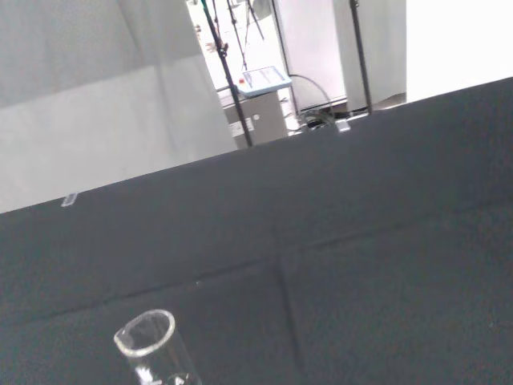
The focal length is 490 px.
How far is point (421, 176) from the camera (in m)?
0.66
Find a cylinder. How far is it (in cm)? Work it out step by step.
Position in the image: (145, 334)
Edges: (131, 366), (183, 344)
Span in the image = √((183 - 131)² + (366 - 344)²) = 56 px
Physical span ≈ 2.5 cm
Distance = focal length × physical span / span in the image = 490 × 2.5 / 56 = 21.9 cm
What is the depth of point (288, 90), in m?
2.61
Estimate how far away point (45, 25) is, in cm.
159.6
